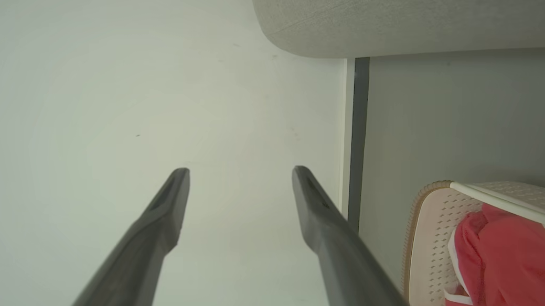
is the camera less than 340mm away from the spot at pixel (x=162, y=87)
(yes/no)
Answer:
No.
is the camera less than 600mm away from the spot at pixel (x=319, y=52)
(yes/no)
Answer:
Yes.
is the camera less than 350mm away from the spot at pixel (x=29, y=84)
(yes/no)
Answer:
No.
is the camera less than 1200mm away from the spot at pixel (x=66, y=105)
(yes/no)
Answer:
Yes.
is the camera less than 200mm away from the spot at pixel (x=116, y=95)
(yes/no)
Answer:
No.
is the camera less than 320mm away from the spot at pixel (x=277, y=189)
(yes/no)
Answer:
No.
